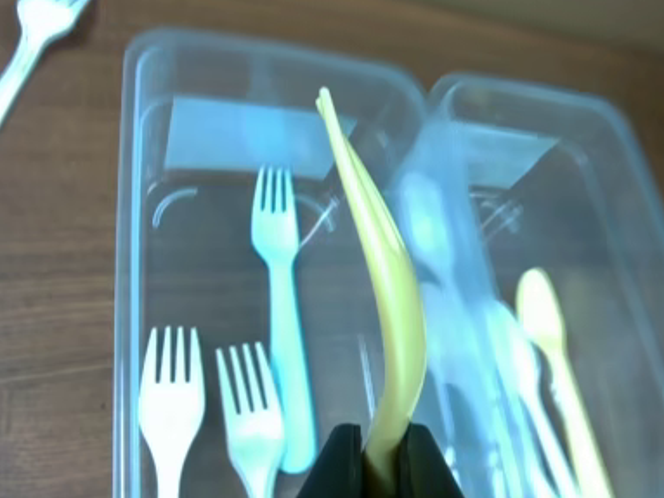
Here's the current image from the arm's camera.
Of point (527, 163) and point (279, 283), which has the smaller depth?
Point (279, 283)
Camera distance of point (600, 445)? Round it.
33 cm
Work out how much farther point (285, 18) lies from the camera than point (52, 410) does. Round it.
14 cm
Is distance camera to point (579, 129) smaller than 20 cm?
No
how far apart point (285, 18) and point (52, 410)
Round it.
28 cm
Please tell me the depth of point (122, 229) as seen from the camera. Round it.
29 cm
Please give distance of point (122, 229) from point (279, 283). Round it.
8 cm
